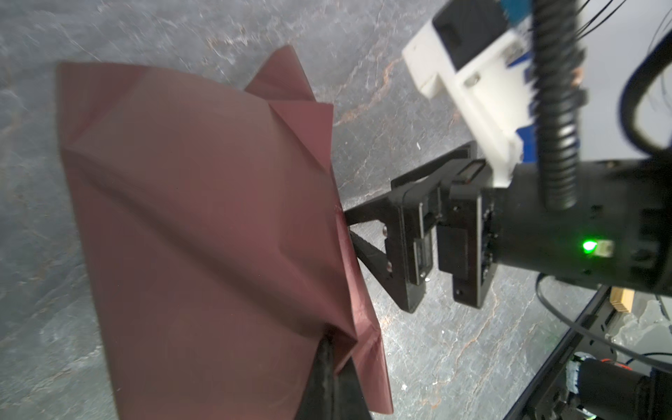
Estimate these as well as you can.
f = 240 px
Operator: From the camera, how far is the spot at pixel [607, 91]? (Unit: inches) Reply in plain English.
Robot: About 16.3 inches.
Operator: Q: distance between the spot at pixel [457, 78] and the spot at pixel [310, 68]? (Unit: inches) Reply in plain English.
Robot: Looks like 7.1 inches.
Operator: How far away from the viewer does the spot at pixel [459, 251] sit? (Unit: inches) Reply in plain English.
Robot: 4.7 inches.
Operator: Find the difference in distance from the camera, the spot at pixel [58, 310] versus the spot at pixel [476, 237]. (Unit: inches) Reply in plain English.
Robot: 1.9 inches.
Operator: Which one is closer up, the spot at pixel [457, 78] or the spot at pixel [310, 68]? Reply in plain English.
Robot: The nearer one is the spot at pixel [457, 78].
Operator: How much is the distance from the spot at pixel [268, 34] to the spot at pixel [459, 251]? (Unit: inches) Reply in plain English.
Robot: Somewhere around 10.3 inches.
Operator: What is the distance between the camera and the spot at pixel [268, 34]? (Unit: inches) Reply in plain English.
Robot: About 9.5 inches.
